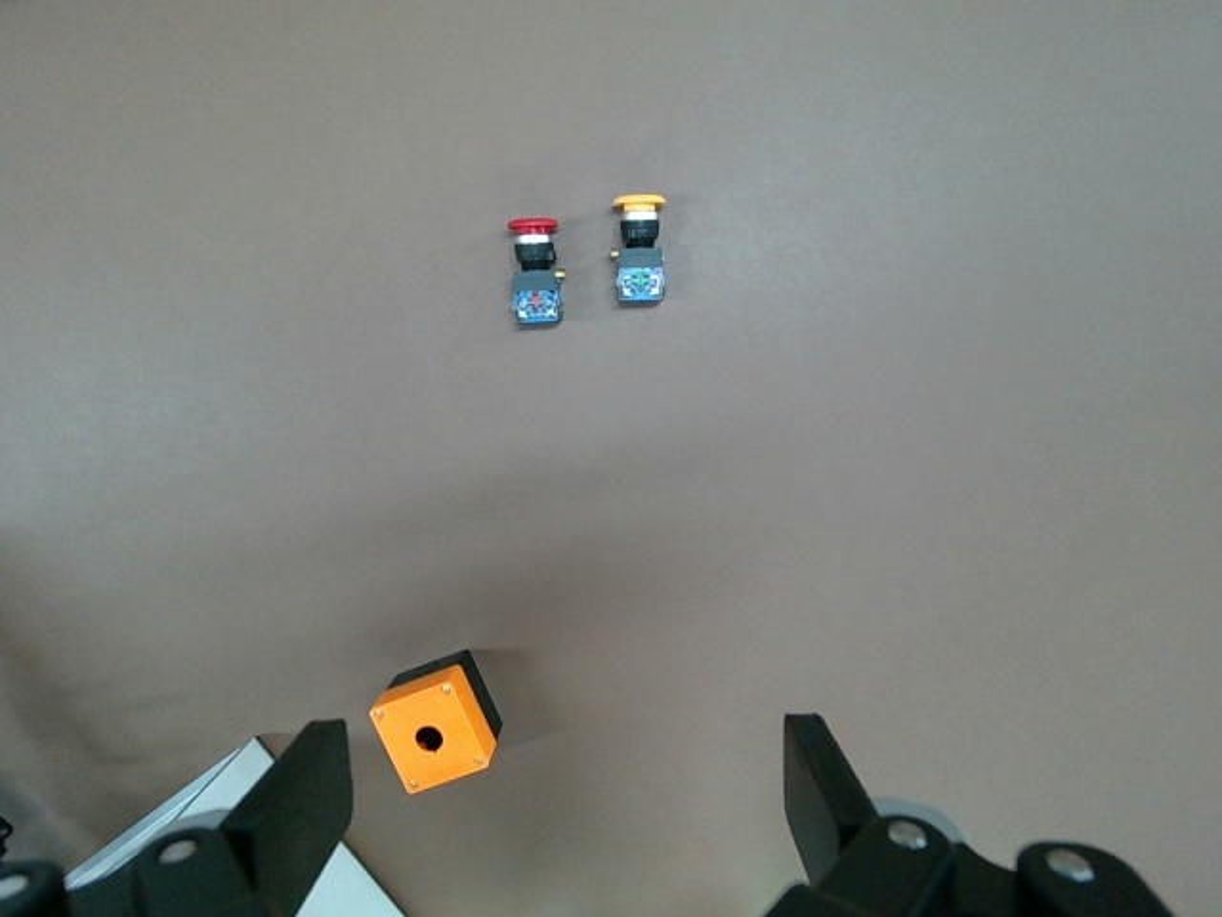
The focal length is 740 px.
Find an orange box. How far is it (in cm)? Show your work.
Location: (436, 723)
Edge pixels: (385, 748), (485, 709)
Apparent span = √((485 − 385)² + (748 − 709)²) = 107 px
Real span ≈ 8.2 cm
Distance = focal length × real span / apparent span = 740 × 8.2 / 107 = 56.7 cm
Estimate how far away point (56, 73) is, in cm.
56.7
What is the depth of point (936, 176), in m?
0.55
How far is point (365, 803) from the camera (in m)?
0.66
